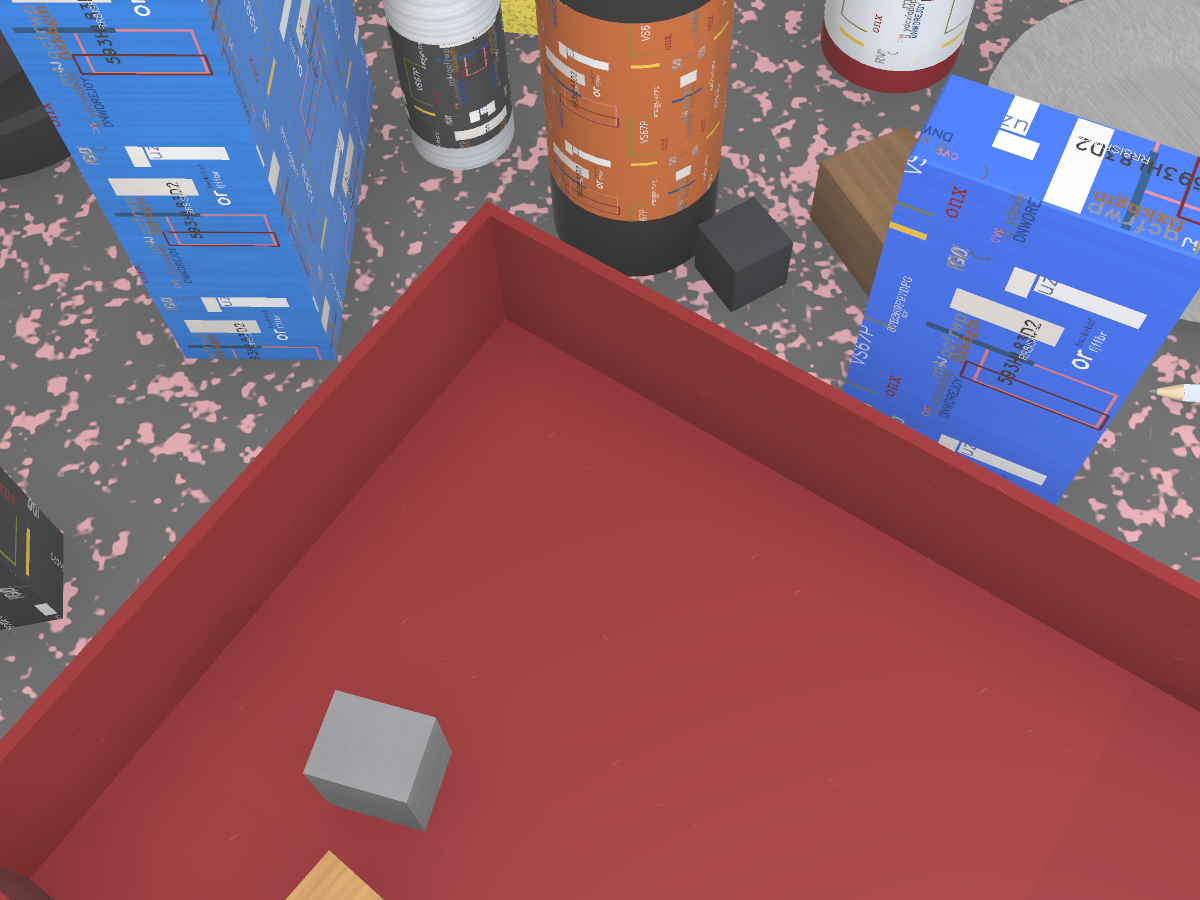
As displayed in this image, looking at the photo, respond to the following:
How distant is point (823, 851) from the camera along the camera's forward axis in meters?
0.461

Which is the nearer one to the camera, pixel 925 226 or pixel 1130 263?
pixel 1130 263

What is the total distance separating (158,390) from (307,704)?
0.164 metres

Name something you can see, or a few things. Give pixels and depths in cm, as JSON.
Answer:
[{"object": "box", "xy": [1025, 282], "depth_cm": 42.1}]

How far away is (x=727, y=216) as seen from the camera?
0.563m

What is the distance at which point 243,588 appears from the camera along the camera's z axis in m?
0.490

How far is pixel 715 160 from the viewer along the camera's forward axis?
54.9 cm

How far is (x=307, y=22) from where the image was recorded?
0.513 metres

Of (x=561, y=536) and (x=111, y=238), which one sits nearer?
(x=561, y=536)

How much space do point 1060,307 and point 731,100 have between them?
0.261 metres

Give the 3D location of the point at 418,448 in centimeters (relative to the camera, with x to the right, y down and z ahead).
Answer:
(-7.6, -0.1, 54.2)

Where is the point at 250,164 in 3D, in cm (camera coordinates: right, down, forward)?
(-12.3, -10.1, 45.4)

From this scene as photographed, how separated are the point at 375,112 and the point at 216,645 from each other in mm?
283

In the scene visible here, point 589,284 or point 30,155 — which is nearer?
point 589,284

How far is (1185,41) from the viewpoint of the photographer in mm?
635

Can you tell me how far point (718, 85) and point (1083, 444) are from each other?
0.641ft

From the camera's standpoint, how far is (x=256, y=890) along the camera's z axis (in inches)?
18.04

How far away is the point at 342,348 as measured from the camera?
57.0 centimetres
